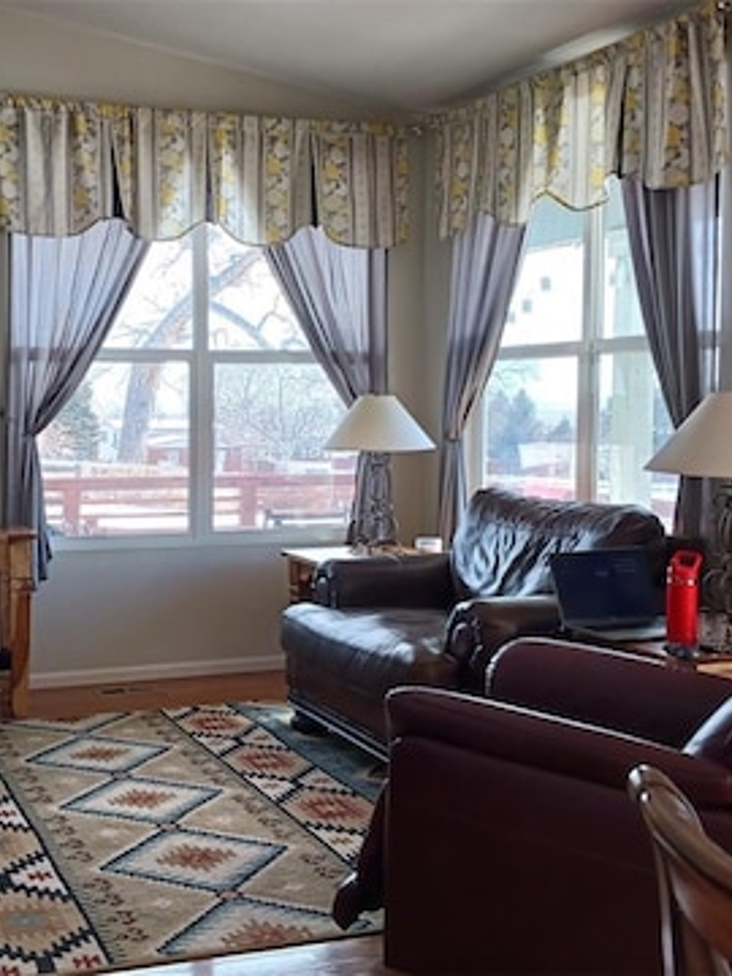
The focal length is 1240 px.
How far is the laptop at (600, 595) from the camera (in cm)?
373.4
